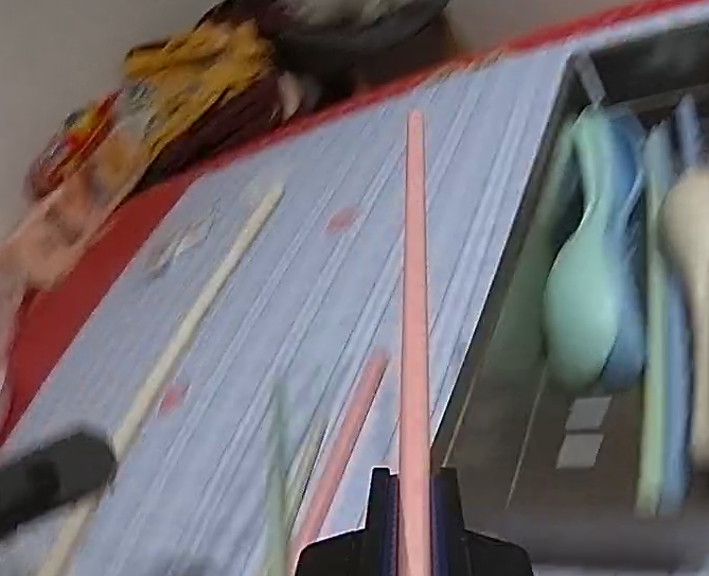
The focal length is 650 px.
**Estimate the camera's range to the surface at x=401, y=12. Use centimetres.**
103.5 cm.

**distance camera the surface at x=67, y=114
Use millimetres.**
989 mm.

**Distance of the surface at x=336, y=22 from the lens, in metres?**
1.056 m.

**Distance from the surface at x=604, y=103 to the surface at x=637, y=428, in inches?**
8.6 in.

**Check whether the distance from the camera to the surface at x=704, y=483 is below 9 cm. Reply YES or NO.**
NO.

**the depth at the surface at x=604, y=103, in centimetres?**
34.6 cm.

